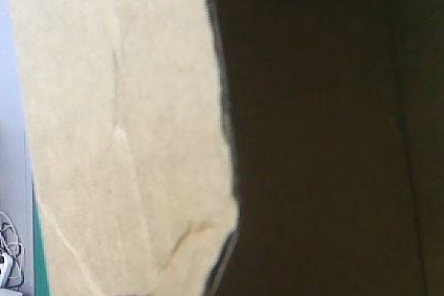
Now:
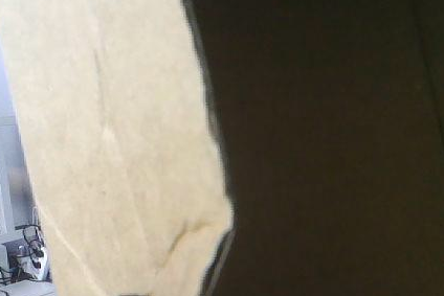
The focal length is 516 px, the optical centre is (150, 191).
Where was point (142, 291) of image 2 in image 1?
moved
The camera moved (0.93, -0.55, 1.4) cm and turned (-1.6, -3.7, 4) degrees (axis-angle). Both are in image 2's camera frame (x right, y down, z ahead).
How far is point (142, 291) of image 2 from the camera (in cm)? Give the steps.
Match in image 1: it moved, so can't triangulate
Estimated depth ≈ 11.3 cm
